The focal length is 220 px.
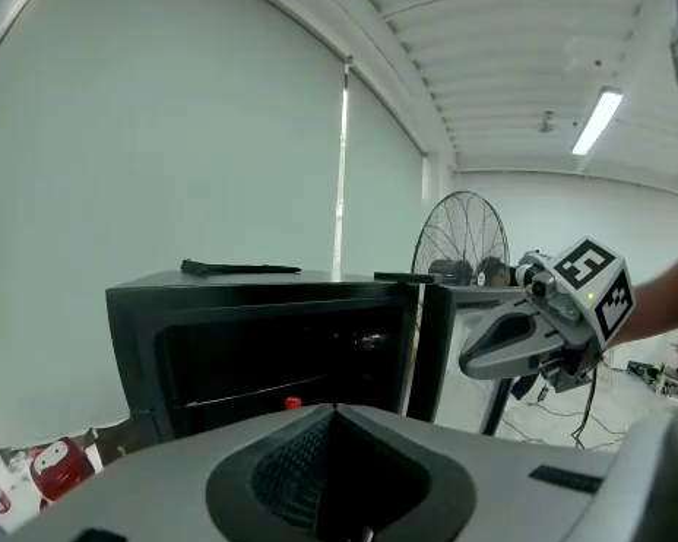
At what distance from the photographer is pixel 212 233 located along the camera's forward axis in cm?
85.5

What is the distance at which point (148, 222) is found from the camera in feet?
2.141

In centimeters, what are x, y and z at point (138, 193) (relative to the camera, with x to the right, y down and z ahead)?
(-71.5, -29.9, 61.2)

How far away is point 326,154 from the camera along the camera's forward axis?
1.343 meters

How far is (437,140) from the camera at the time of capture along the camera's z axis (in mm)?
2662

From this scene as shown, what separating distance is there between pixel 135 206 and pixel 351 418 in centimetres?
95.2

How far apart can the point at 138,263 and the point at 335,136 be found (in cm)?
135.7

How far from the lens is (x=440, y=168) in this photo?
9.025ft

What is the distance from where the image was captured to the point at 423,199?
2819 millimetres

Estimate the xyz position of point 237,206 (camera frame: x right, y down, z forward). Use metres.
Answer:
(-0.455, -0.298, 0.934)

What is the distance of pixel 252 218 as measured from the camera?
0.997 metres

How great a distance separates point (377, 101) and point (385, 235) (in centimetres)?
127.6

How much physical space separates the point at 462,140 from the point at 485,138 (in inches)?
13.52

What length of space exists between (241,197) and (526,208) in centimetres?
386.4

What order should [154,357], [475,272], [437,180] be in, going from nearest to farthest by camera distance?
[154,357] → [475,272] → [437,180]

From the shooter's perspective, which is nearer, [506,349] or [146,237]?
[506,349]

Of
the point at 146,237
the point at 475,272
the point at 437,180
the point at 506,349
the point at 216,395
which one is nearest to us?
the point at 506,349

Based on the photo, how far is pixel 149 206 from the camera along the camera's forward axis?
25.65 inches

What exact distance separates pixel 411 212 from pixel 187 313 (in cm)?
261.4

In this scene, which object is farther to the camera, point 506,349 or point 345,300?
point 345,300

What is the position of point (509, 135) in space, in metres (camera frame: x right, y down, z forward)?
(2.305, -1.899, 2.384)

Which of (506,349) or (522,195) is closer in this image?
(506,349)

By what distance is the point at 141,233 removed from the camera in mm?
634
